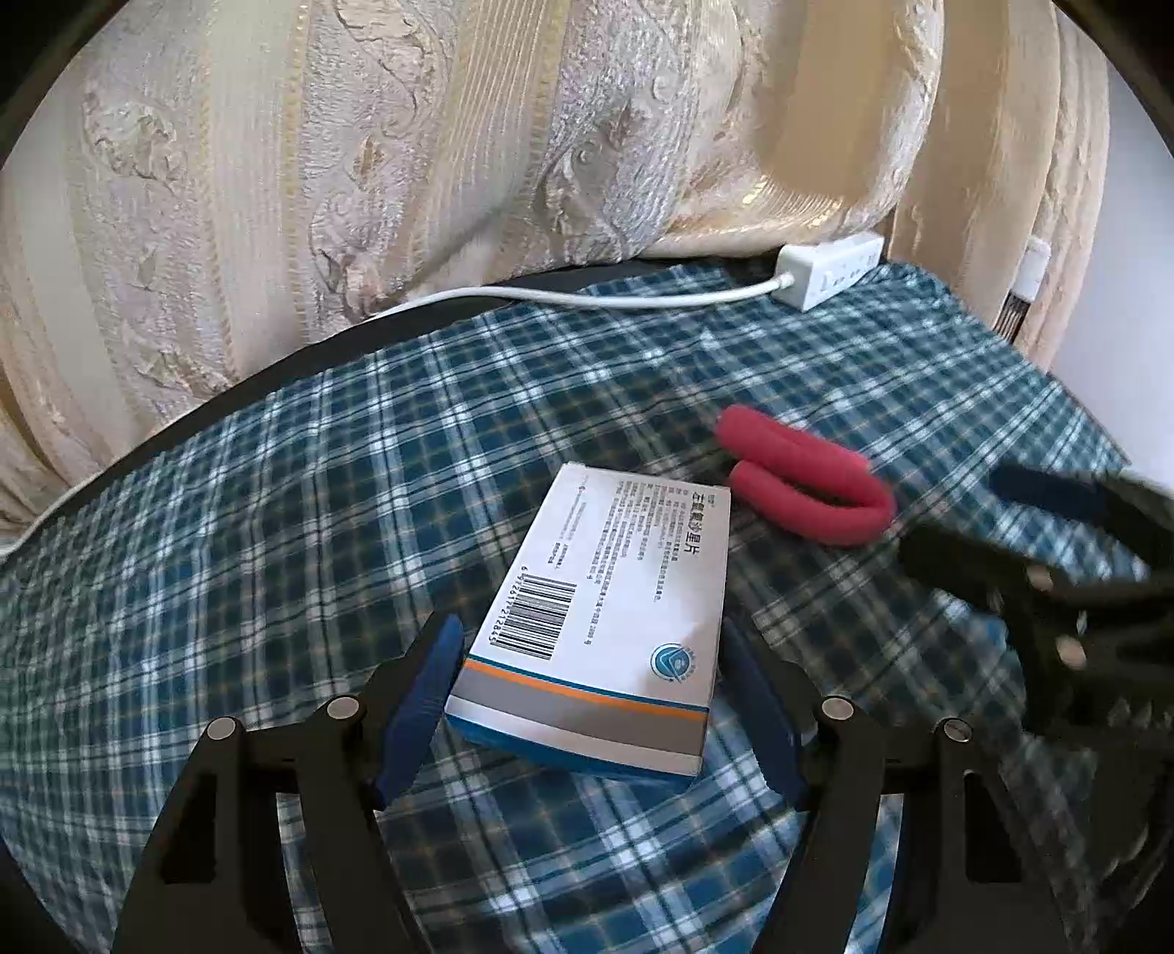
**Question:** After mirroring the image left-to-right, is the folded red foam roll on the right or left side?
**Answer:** left

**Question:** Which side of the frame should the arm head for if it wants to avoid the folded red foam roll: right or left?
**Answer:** left

